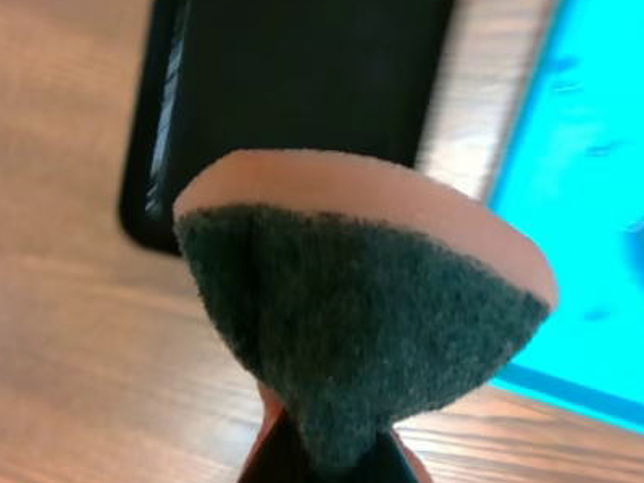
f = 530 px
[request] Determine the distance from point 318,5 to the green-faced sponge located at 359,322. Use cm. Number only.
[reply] 32.7
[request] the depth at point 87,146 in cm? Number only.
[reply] 38.2
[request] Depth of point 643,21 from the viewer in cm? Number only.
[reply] 33.0
